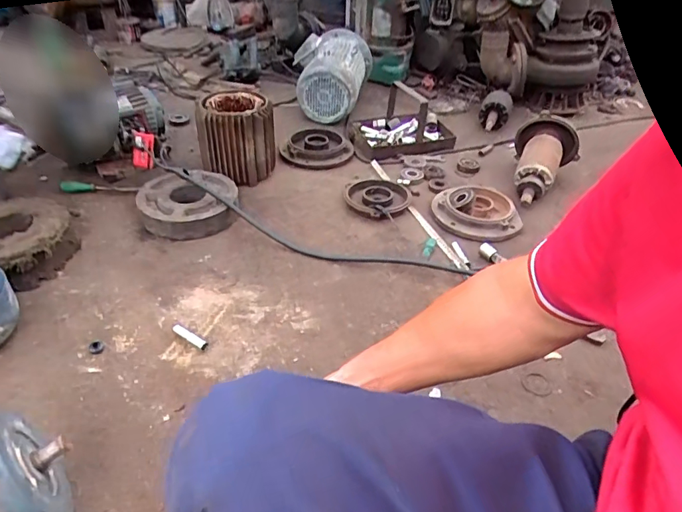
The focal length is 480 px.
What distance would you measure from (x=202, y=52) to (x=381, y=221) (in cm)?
101.5

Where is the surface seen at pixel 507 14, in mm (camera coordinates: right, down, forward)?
(532, -772, 1547)

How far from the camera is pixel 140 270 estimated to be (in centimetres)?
108.7

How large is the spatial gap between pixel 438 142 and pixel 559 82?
0.546 metres

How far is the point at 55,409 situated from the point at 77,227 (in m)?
0.537

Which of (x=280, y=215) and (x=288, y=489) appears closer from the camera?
(x=288, y=489)

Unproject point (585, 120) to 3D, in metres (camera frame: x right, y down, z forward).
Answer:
(0.906, -0.503, 1.797)

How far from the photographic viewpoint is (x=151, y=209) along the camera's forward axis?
1165 mm

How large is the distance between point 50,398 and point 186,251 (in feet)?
1.403

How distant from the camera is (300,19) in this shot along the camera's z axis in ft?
5.004

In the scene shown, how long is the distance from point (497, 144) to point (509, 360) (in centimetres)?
115.5

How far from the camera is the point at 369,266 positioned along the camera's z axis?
1.104 metres

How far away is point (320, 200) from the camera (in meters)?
1.254

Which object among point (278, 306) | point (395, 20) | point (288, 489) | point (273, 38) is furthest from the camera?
point (273, 38)

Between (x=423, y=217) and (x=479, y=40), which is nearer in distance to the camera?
(x=423, y=217)

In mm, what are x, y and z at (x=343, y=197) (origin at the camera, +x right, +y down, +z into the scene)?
(6, -149, 1244)

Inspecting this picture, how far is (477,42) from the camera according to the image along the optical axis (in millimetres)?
1695

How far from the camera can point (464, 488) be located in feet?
1.024

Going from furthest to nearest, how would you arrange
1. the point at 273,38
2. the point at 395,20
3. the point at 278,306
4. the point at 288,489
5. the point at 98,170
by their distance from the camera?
the point at 273,38 → the point at 395,20 → the point at 98,170 → the point at 278,306 → the point at 288,489

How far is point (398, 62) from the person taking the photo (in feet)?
5.630

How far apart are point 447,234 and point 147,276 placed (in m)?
0.702

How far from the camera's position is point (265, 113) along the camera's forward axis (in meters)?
1.217

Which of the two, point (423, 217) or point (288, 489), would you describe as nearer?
point (288, 489)
